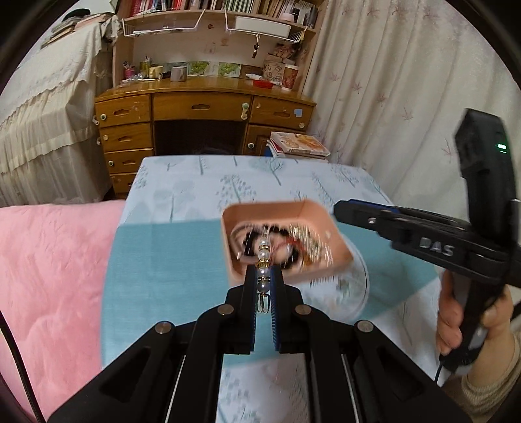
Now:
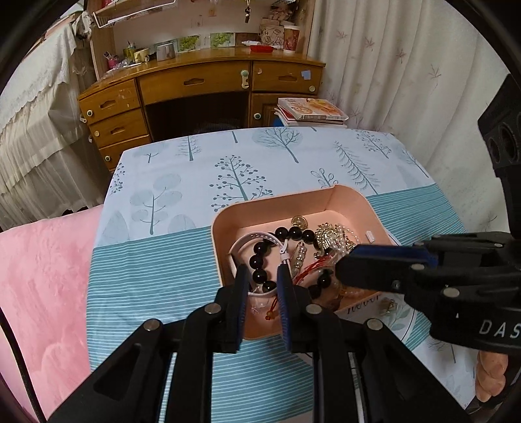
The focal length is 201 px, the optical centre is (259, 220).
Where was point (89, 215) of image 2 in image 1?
[99, 207]
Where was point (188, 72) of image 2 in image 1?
[197, 97]
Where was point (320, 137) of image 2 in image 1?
[300, 168]
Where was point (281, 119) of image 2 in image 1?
[271, 150]
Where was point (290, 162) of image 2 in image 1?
[275, 184]
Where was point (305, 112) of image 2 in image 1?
[292, 146]
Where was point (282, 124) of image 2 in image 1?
[271, 155]
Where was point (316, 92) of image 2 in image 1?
[305, 129]
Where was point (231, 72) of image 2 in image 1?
[234, 103]
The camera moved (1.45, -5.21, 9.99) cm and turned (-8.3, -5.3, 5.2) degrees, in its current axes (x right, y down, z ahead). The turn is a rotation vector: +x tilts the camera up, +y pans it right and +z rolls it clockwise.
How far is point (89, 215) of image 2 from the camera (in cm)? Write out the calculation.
Match in image 1: (99, 207)
Lens distortion: too large to triangulate
Depth by eye ~ 37.9 cm
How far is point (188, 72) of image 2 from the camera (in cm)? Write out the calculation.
Match in image 1: (197, 97)
Lens distortion: too large to triangulate
Depth by eye ~ 62.3 cm
